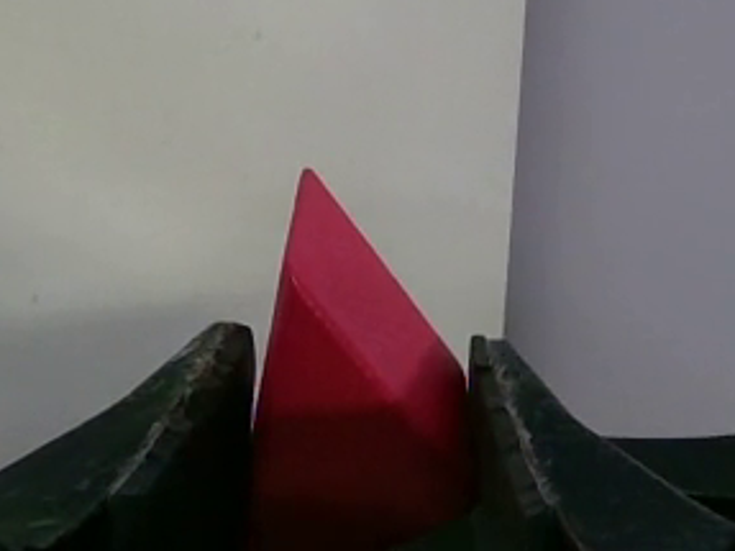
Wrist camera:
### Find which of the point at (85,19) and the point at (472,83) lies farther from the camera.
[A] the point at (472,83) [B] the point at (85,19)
A

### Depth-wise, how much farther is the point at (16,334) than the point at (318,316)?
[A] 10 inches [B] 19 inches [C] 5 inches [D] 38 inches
A

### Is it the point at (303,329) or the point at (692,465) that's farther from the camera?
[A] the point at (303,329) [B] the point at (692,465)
B

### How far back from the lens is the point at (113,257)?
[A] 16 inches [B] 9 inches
A

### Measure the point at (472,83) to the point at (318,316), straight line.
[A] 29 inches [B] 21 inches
B

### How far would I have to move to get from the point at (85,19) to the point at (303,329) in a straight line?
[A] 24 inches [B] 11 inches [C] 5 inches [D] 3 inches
B

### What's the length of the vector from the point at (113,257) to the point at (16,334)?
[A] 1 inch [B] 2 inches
B

